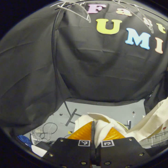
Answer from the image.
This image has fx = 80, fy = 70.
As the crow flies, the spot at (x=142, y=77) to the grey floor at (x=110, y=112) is 83.8cm.
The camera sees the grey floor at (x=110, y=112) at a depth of 109.7cm.
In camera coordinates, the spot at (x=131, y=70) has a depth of 85.9cm.
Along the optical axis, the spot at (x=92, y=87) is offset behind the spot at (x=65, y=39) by 34.1cm.
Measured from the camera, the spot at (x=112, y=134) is 8.6cm away.
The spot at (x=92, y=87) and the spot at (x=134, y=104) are 93.8cm apart.
